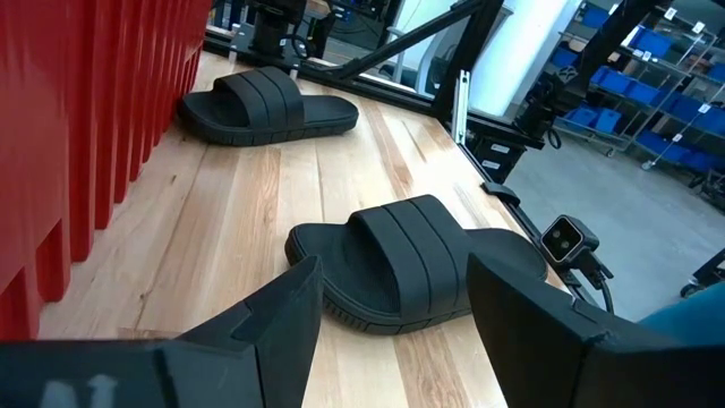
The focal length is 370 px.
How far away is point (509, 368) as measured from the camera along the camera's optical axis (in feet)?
0.270

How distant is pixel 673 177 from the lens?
5.288 meters

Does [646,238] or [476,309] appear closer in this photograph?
[476,309]

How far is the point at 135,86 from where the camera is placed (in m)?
0.236

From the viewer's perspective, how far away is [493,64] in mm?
3322

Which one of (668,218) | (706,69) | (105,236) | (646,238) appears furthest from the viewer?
(706,69)

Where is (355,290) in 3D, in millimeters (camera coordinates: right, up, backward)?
(-7, -60, -262)

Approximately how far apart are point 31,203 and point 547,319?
0.585 ft

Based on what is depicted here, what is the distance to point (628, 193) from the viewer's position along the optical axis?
4.116m

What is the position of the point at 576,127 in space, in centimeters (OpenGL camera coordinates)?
(292.7, 110.8, -506.2)

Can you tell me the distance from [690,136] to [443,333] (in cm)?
622.5

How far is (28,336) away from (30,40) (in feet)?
0.432

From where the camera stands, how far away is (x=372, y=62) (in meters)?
0.713

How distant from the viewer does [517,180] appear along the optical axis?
3211 millimetres

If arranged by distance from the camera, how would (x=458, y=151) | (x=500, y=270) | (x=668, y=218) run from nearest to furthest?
(x=500, y=270)
(x=458, y=151)
(x=668, y=218)

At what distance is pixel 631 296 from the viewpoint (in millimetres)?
2267

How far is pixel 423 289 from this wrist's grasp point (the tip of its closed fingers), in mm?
162

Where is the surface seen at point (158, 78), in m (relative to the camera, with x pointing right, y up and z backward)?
(-0.166, 0.103, -0.290)

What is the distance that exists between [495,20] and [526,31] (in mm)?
2963

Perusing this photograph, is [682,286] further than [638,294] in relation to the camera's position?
Yes

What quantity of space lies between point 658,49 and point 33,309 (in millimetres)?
6089

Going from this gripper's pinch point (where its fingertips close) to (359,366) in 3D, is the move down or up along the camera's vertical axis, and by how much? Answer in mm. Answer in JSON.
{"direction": "down", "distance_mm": 87}

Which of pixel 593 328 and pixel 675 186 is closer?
pixel 593 328

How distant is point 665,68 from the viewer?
14.938 feet

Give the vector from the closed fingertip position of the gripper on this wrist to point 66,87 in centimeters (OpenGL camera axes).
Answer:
(-13.1, 6.7, -3.6)

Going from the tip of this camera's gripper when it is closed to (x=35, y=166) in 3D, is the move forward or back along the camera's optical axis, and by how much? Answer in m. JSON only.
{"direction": "forward", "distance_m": 0.026}

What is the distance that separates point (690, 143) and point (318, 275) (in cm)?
642.9
